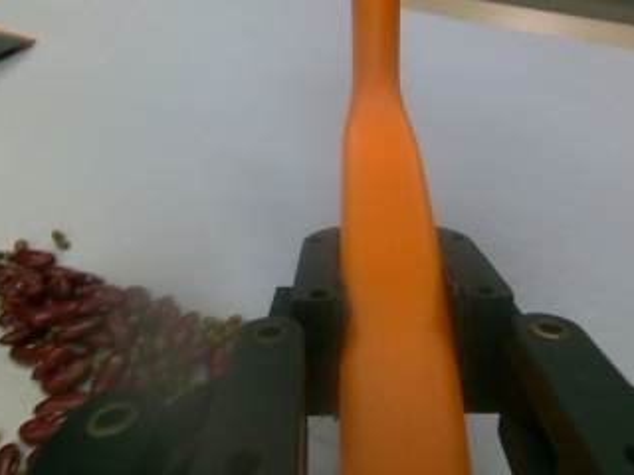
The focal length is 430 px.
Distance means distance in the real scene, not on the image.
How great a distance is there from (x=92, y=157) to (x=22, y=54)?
5.19 inches

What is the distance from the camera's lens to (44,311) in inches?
6.17

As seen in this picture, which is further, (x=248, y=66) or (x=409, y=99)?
(x=248, y=66)

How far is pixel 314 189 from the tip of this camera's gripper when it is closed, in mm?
100

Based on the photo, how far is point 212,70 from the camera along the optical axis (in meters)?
0.277

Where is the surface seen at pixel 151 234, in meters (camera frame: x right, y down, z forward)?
(-0.071, -0.001, 0.189)

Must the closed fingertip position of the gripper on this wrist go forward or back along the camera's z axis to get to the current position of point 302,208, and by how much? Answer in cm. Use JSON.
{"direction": "forward", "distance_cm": 8.6}

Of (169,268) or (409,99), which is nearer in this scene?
(169,268)

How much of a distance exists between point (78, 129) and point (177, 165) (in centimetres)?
6.6

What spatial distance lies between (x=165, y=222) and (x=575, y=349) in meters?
0.170

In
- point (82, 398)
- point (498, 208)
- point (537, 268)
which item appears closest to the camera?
point (82, 398)

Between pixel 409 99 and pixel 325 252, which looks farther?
pixel 409 99

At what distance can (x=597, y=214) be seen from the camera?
0.633 feet

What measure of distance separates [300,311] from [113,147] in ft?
0.631

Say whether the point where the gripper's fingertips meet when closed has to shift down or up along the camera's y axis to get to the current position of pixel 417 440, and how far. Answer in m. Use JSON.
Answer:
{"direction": "down", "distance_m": 0.024}

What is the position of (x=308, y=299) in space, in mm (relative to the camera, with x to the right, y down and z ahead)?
(-1, 11, 76)

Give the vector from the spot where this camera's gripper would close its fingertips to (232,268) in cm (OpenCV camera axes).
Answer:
(-5.0, 0.6, 6.5)

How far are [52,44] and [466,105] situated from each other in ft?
0.911

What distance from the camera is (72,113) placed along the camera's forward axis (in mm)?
249

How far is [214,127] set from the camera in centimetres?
23.8

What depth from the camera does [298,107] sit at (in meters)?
0.250

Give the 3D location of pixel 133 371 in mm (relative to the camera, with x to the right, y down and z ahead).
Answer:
(-61, 44, 147)

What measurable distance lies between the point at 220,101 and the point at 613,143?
223 millimetres

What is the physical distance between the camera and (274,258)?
179mm

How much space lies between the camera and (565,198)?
0.200 m

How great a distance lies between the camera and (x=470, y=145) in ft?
0.744

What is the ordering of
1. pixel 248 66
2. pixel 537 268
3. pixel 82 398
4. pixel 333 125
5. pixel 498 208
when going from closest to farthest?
pixel 82 398 < pixel 537 268 < pixel 498 208 < pixel 333 125 < pixel 248 66
